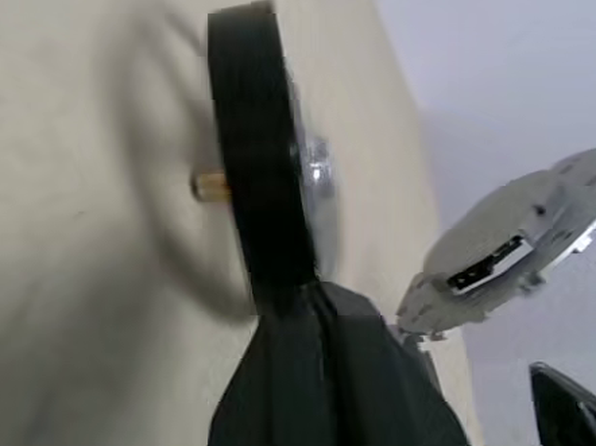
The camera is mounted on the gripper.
Prompt: Please verify whether the lens is less than 30 mm from the spot at <34, 349>. (yes/no)
Response: No

Prompt: Less than 54 mm between the lens and the spot at <267, 185>? (yes/no)
Response: No

Prompt: depth from camera for the spot at <120, 255>
Measure in mm.
Response: The depth is 101 mm.

Prompt: Say how far the spot at <267, 185> is from the spot at <254, 14>. Measure in mm.
Response: About 37 mm, straight-line.

Prompt: What's the depth of the spot at <58, 390> in this frame in mm?
Response: Roughly 78 mm from the viewpoint.

Prompt: the spot at <592, 170> or the spot at <277, 156> nearer to camera
Response: The spot at <277, 156>, it seems.

Prompt: Measure the spot at <34, 349> to the spot at <592, 170>, straight line. Measure in mm.
Response: Around 157 mm.

